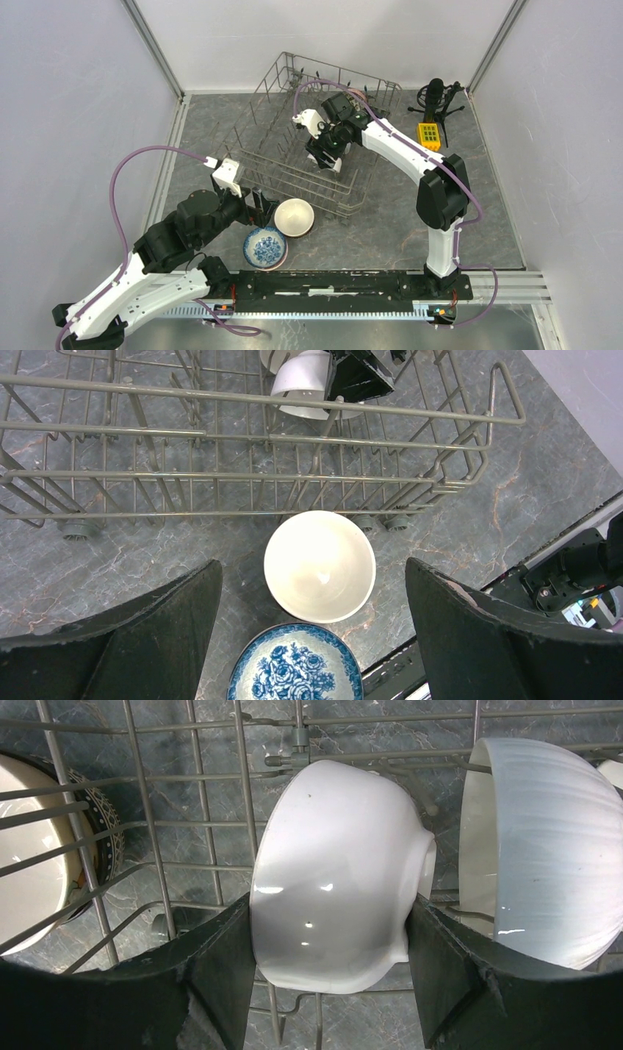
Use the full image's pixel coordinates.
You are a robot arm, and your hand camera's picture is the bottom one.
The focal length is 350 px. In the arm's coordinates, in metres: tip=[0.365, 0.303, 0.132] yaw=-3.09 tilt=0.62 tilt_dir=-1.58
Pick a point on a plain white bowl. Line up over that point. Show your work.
Plain white bowl: at (335, 874)
Where the gripper would land: (333, 898)
Error right in the image ≈ 0.000 m
Error up in the image ≈ 0.019 m
Image right, in the arm's axes = (cos(yaw), sin(yaw)) = (cos(-3.09), sin(-3.09)) = (-0.999, -0.052)
Image up, in the arm's axes = (-sin(yaw), cos(yaw)) = (0.052, -0.999)
Move = error right × image right + error up × image up = 0.000 × (-0.999, -0.052) + 0.019 × (0.052, -0.999) = (0.001, -0.019) m
New position = tip + move = (0.365, 0.303) + (0.001, -0.019) = (0.366, 0.284) m
Length of the move = √(0.001² + (-0.019)²) = 0.019 m
Already lined up (within 0.02 m)? 0.019 < 0.02, so yes
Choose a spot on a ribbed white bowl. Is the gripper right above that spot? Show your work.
Ribbed white bowl: at (560, 850)
Where the gripper would land: (333, 898)
Error right in the image ≈ 0.077 m
Error up in the image ≈ 0.027 m
Image right, in the arm's axes = (cos(yaw), sin(yaw)) = (cos(-3.09), sin(-3.09)) = (-0.999, -0.052)
Image up, in the arm's axes = (-sin(yaw), cos(yaw)) = (0.052, -0.999)
Move = error right × image right + error up × image up = 0.077 × (-0.999, -0.052) + 0.027 × (0.052, -0.999) = (-0.076, -0.031) m
New position = tip + move = (0.365, 0.303) + (-0.076, -0.031) = (0.289, 0.272) m
Length of the move = √((-0.076)² + (-0.031)²) = 0.082 m
Lined up (within 0.02 m)? 0.082 ≥ 0.02, so no
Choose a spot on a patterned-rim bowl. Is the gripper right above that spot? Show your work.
Patterned-rim bowl: at (32, 894)
Where the gripper would land: (333, 898)
Error right in the image ≈ -0.154 m
Error up in the image ≈ -0.008 m
Image right, in the arm's axes = (cos(yaw), sin(yaw)) = (cos(-3.09), sin(-3.09)) = (-0.999, -0.052)
Image up, in the arm's axes = (-sin(yaw), cos(yaw)) = (0.052, -0.999)
Move = error right × image right + error up × image up = -0.154 × (-0.999, -0.052) + (-0.008) × (0.052, -0.999) = (0.153, 0.016) m
New position = tip + move = (0.365, 0.303) + (0.153, 0.016) = (0.518, 0.319) m
Length of the move = √(0.153² + 0.016²) = 0.154 m
Lined up (within 0.02 m)? 0.154 ≥ 0.02, so no
